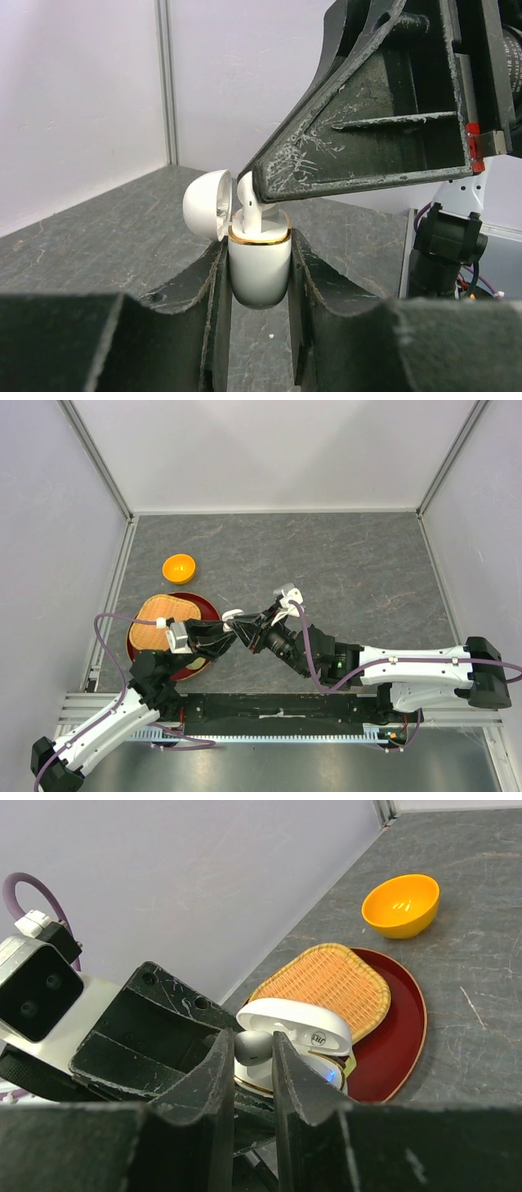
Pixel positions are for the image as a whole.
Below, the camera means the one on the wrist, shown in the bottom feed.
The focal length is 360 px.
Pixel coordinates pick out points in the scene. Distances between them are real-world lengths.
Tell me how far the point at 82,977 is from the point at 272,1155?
0.34m

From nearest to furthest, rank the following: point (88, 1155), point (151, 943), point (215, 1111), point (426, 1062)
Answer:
point (88, 1155) < point (215, 1111) < point (426, 1062) < point (151, 943)

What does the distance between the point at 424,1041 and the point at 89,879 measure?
0.54m

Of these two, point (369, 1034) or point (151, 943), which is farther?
point (151, 943)

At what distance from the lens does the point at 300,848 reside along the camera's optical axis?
74.3 centimetres

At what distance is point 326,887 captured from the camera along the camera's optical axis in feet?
2.48

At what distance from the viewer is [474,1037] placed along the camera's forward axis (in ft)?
1.33

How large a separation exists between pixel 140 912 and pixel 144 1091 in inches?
19.80

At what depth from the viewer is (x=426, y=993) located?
1.550ft

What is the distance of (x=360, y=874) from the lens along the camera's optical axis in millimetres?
707

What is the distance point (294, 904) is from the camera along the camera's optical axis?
78.8 centimetres

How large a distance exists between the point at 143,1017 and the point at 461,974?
1.395ft

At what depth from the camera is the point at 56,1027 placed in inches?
7.51

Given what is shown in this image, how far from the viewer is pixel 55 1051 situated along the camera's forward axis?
18.7 cm

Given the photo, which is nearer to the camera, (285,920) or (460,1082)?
(460,1082)

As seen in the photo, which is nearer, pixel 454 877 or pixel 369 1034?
pixel 369 1034

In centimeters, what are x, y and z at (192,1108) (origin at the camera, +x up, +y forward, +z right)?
(-2.4, 7.4, -1.4)

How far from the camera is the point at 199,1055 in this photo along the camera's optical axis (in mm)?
207

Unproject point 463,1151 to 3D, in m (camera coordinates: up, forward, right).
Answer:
(-0.014, 0.032, 0.018)

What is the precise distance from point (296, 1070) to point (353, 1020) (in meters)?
0.39

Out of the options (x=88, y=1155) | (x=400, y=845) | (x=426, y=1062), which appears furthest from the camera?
(x=400, y=845)

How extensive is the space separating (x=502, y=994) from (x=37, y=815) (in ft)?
2.14

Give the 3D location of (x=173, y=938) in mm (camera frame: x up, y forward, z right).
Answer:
(106, 658, -164)
